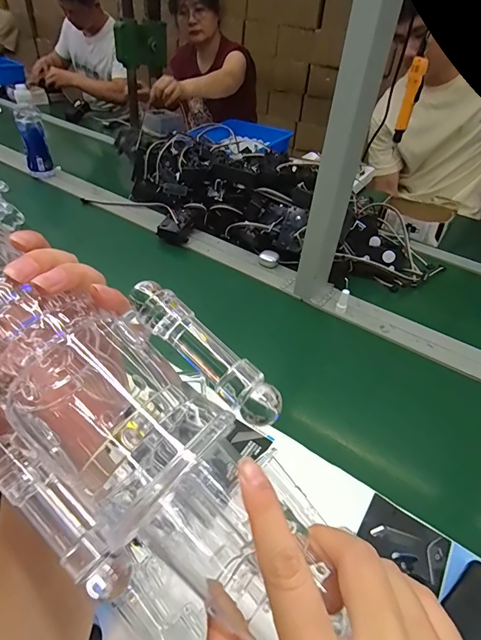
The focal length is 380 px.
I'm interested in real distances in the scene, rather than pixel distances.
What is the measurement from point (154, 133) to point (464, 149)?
42.17 inches

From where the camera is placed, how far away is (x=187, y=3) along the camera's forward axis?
129.3cm

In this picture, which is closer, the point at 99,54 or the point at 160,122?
the point at 160,122

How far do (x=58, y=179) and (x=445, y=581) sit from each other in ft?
4.187

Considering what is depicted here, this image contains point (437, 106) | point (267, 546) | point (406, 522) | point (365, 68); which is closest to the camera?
point (267, 546)

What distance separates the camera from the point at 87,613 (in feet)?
0.970

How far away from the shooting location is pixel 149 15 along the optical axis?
4.095 ft

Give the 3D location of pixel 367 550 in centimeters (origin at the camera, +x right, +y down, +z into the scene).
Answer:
(5.3, 9.6, 16.0)

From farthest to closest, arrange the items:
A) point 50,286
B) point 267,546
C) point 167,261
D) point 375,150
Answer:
point 375,150
point 167,261
point 50,286
point 267,546

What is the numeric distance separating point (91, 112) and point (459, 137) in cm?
148.4

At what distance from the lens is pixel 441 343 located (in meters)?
0.715

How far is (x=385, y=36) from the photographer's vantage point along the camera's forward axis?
0.524 meters

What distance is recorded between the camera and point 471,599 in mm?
397

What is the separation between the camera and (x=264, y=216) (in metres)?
0.923

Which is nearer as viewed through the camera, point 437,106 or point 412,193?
point 437,106

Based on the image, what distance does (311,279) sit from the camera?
74.9 cm

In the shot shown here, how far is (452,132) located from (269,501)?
1451 millimetres

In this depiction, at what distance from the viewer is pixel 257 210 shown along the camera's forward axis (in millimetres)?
914

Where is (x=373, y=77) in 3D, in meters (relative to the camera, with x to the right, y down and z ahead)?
(0.192, -0.350, 0.551)

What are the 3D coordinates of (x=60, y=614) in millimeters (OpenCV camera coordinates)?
(-135, 221, 286)

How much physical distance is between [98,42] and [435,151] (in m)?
1.586

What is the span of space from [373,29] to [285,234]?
41.6cm

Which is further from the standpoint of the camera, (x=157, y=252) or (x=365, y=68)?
(x=157, y=252)
